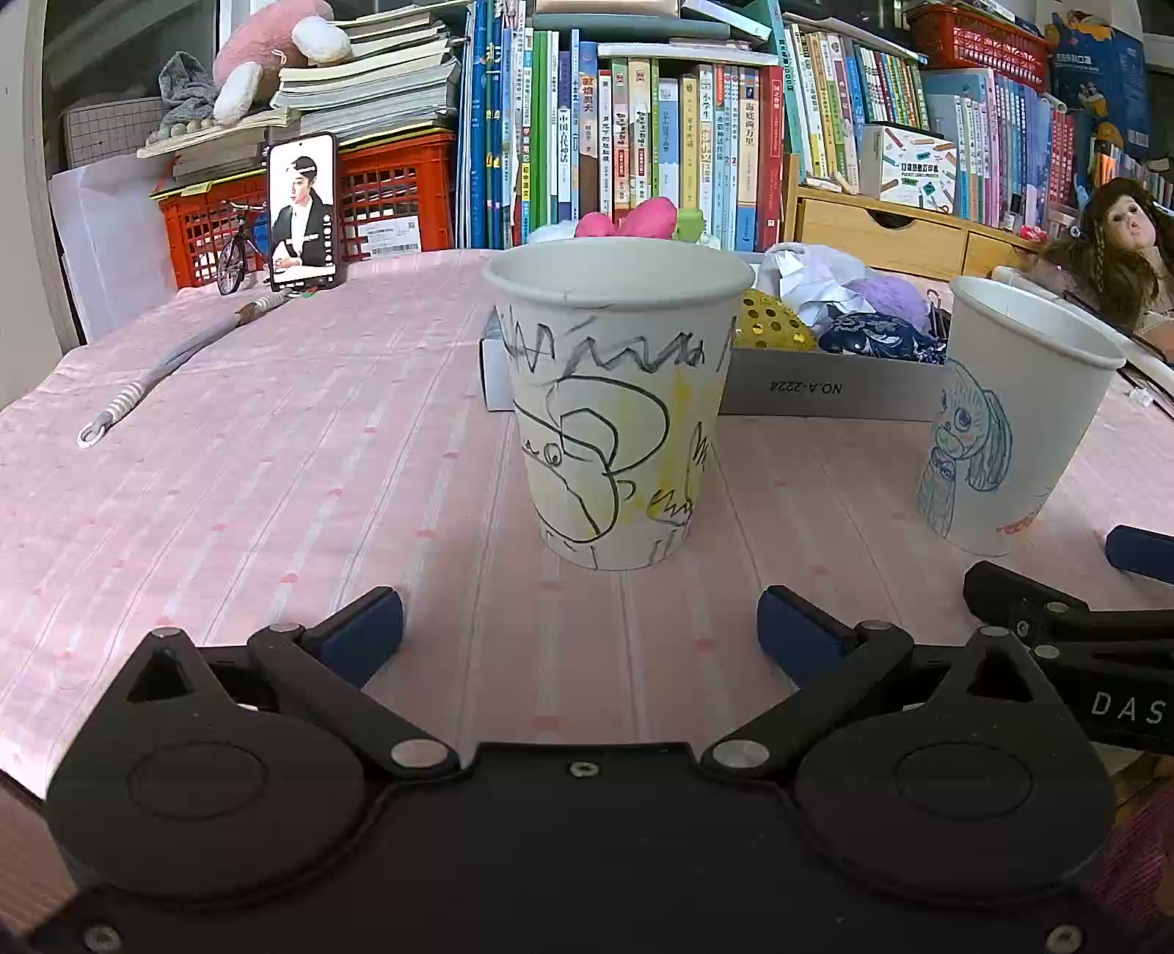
[request] Set the gripper width for the paper cup at pixel 617,332: how wide is it?
[reply] 2.2 inches
[request] how big is the paper cup at pixel 617,332 lengthwise
[reply] 4.1 inches
[request] I'd like to know the distance between the pink-and-green soft toy at pixel 279,44 and the paper cup at pixel 617,332.
[reply] 23.9 inches
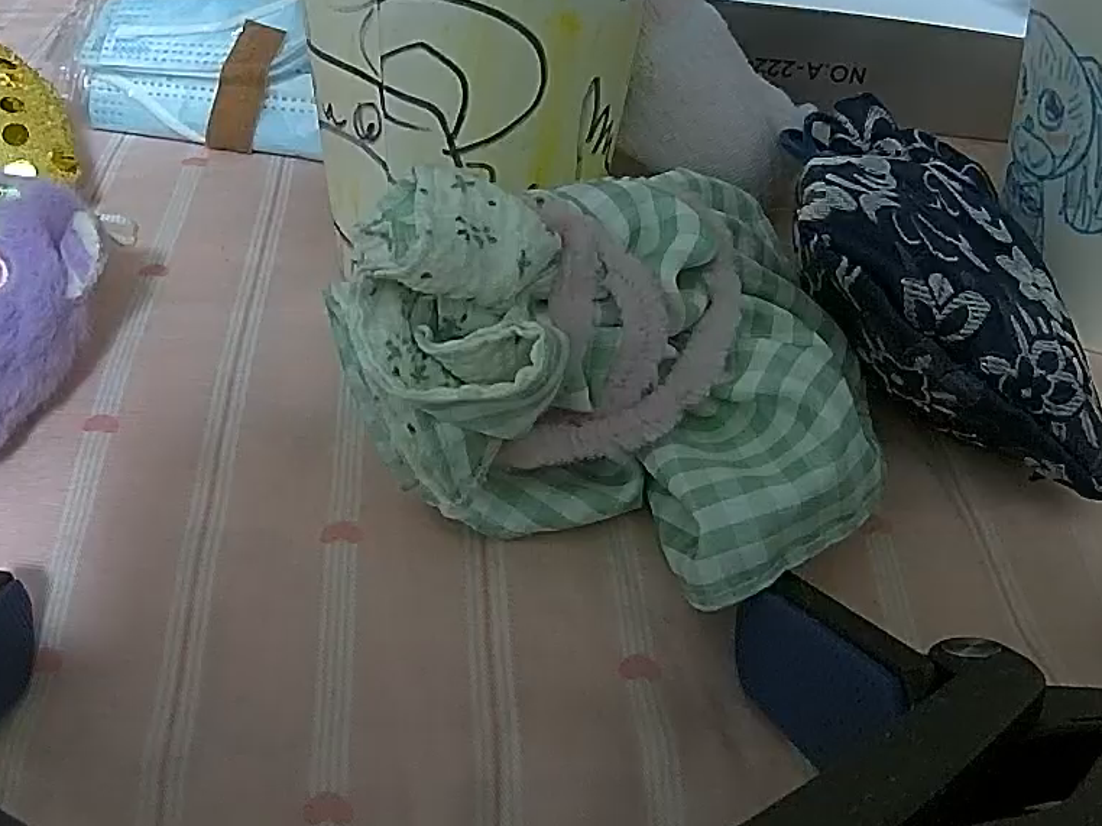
[request] Set the gripper width for the green checked cloth: how wide is it?
[reply] 2.2 inches
